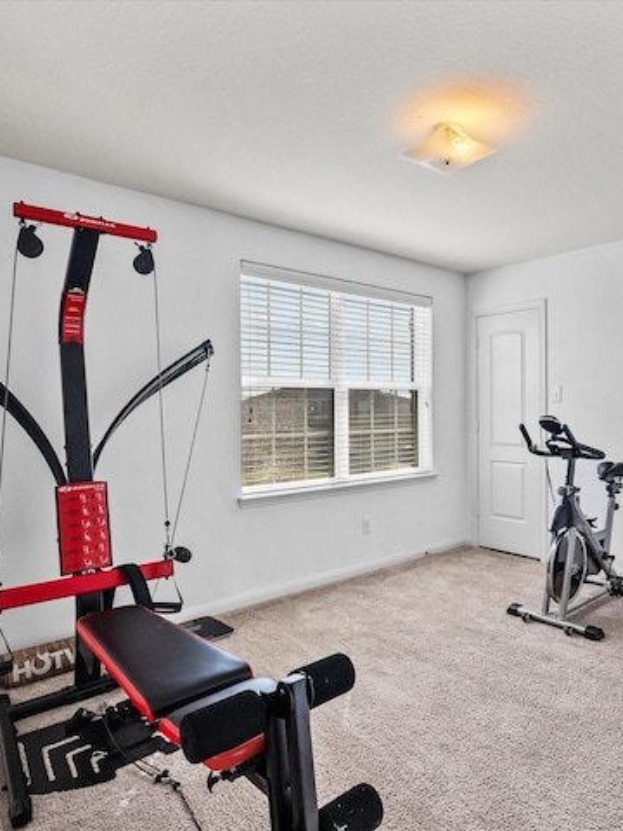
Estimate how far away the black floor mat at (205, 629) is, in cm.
305.2
